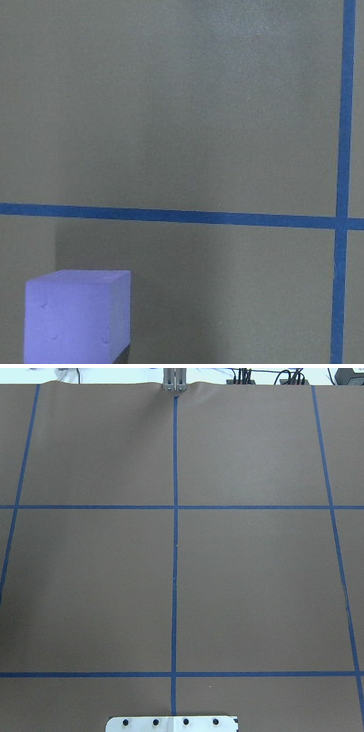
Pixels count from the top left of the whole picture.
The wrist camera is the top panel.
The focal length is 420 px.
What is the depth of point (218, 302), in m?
0.354
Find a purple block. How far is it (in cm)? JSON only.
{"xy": [77, 317], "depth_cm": 29.5}
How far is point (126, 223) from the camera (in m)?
0.358
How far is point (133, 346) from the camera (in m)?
0.354
